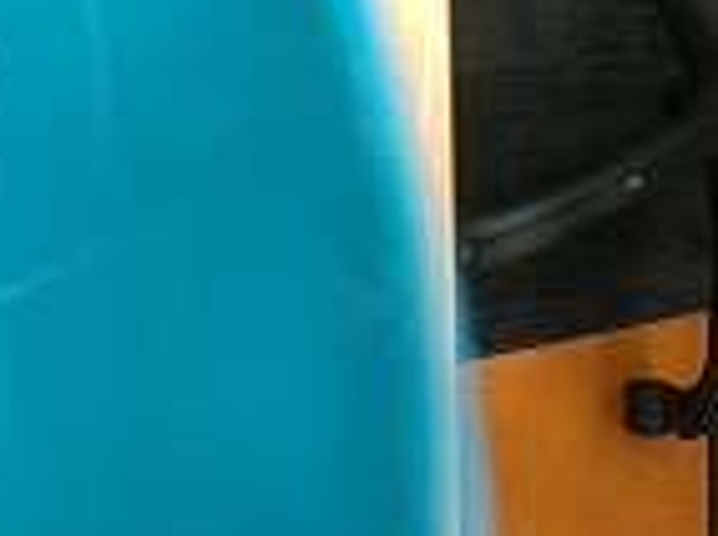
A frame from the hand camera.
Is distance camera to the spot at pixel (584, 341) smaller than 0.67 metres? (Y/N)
N
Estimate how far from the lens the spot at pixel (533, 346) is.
~1.43 metres
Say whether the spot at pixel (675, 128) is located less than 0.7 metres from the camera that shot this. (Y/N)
N
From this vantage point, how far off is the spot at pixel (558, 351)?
~1.45 metres
